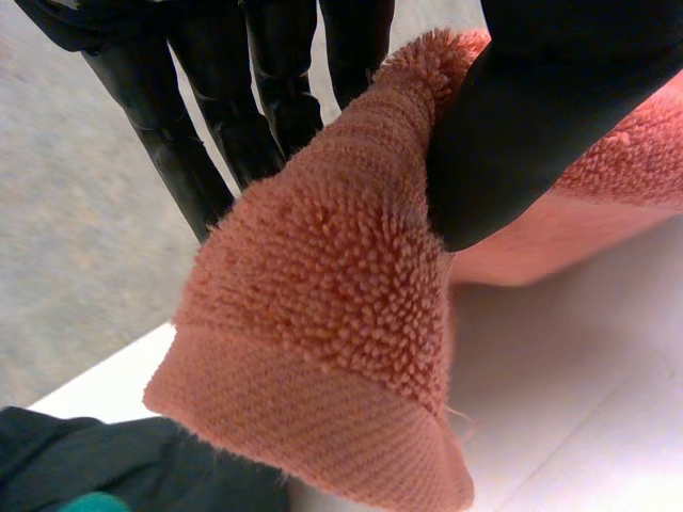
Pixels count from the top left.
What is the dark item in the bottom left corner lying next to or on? It is at the edge of the pale, smooth surface.
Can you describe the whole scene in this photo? A black robotic hand with several fingers is at the top of the view, with a reddish-orange terry cloth by its fingers. Below is a pale, smooth surface, with a speckled grey area off to the left. A dark fabric-like item with a bit of teal on it shows in the bottom left corner.
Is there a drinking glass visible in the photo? No, no drinking glass is visible.
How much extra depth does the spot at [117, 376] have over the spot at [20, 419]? 5.1 inches.
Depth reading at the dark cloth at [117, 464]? 13.4 inches.
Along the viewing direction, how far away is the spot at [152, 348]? 23.9 inches.
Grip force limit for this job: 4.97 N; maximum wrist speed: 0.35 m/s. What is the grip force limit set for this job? The grip force limit is 4.97 N.
